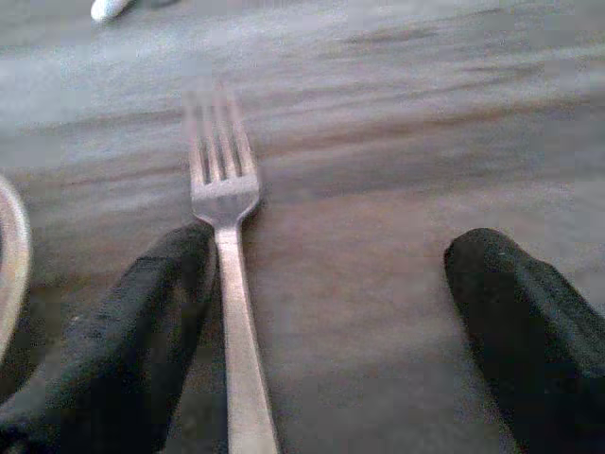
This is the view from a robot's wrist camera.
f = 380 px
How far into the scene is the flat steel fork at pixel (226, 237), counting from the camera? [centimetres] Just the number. 10.8
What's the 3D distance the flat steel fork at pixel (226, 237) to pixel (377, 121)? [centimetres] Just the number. 7.0
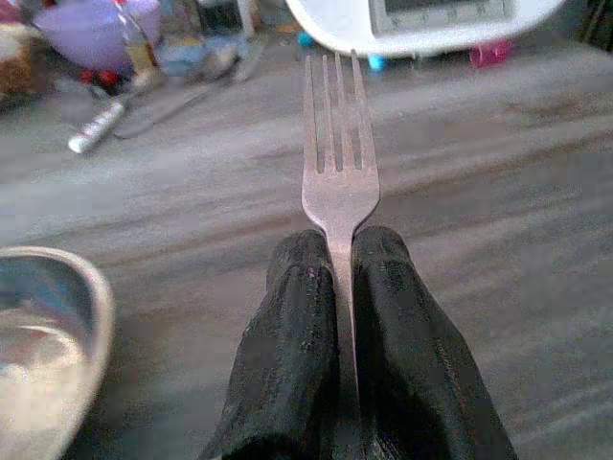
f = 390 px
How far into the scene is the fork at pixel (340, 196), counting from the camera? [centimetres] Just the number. 11.1
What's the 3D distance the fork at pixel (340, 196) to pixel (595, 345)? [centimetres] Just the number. 10.1
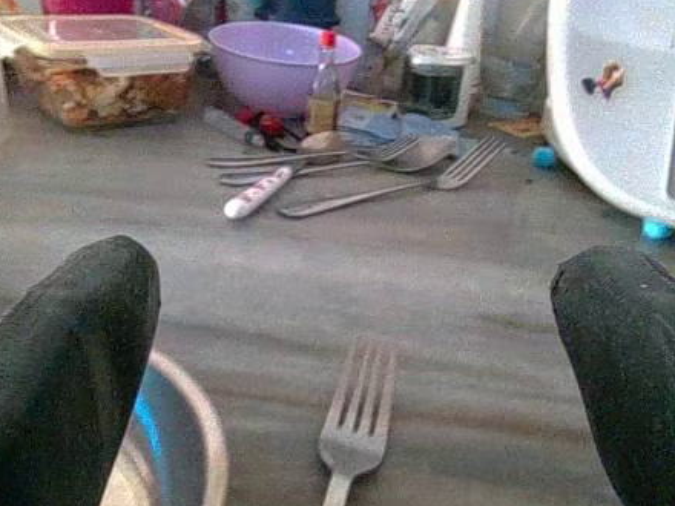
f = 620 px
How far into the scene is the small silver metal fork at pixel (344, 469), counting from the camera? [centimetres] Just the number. 20.0
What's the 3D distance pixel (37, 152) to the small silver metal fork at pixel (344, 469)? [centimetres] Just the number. 33.4
